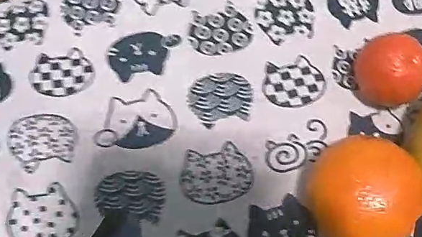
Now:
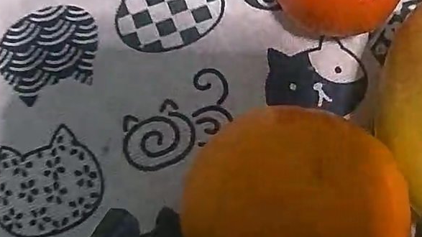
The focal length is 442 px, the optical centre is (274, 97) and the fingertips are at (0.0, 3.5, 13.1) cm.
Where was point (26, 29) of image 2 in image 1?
[207, 84]
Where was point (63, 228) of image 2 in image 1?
[227, 199]
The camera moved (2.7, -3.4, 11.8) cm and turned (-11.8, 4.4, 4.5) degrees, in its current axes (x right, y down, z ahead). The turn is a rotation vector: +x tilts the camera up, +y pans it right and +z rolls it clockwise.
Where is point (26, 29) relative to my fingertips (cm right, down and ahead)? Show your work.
In image 1: (207, 84)
Lens distortion: too large to triangulate
Depth by eye ≈ 14.5 cm
Right of the camera ≈ -9.2 cm
Down from the camera ≈ -2.5 cm
Offset = (right, down, depth) − fingertips = (-9.2, -2.5, 14.5) − (0.0, 3.5, 13.1) = (-9.2, -6.0, 1.4) cm
Between the fingers? no
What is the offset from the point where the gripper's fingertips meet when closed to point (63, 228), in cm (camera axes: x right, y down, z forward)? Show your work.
In image 1: (227, 199)
Lens distortion: too large to triangulate
Depth by eye ≈ 13.2 cm
Right of the camera ≈ -7.1 cm
Down from the camera ≈ 4.4 cm
Offset = (right, down, depth) − fingertips = (-7.1, 4.4, 13.2) − (0.0, 3.5, 13.1) = (-7.1, 0.9, 0.1) cm
Between the fingers? no
